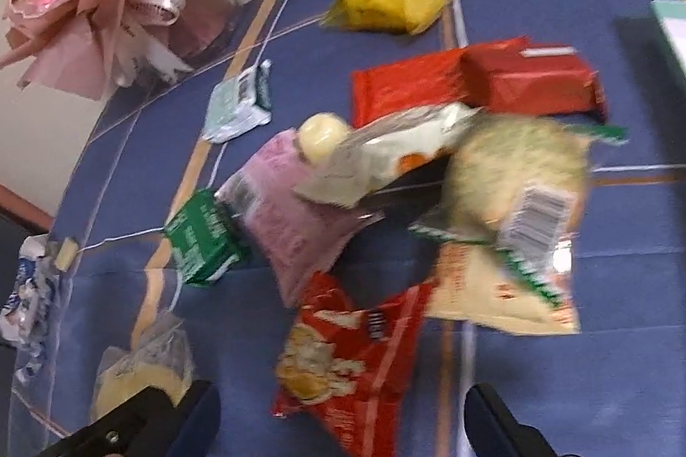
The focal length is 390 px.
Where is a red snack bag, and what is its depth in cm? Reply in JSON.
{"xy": [343, 366], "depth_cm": 13.8}
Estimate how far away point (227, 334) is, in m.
0.228
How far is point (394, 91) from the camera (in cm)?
21.7
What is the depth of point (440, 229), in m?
0.137
